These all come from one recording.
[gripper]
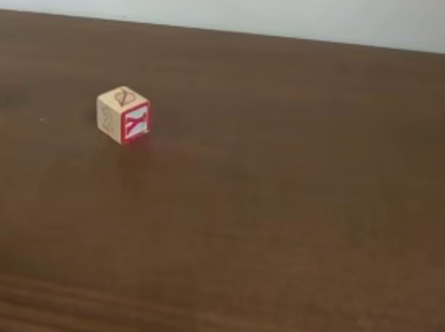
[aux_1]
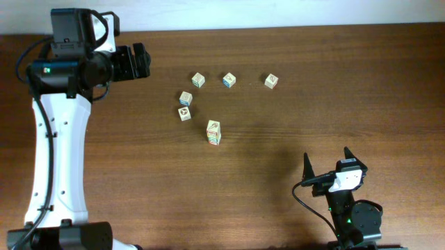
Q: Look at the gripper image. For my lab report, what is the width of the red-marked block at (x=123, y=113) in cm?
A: 4.3 centimetres.
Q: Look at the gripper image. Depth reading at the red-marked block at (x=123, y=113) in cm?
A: 40.4 centimetres.
